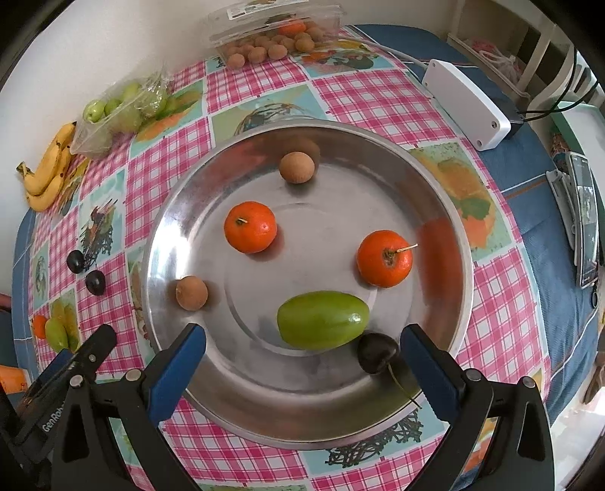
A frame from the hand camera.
Looking through the camera, the dark cherry at (378, 352) is about 5.2 inches away.
Out of the green fruit at (323, 319) and the white box at (467, 103), closest to the camera is the green fruit.
The segment joining the dark cherry at (378, 352) and point (290, 435) has a length of 3.1 inches.
